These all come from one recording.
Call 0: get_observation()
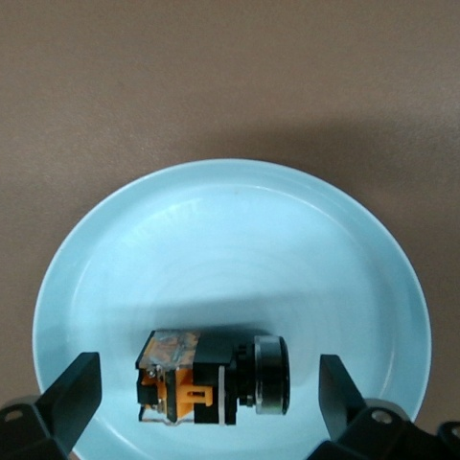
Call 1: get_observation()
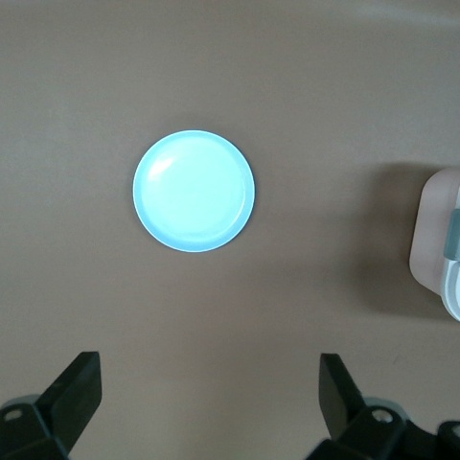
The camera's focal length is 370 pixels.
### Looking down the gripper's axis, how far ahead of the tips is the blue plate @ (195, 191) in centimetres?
42.9

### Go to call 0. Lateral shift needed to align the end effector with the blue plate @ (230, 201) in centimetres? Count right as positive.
+0.9

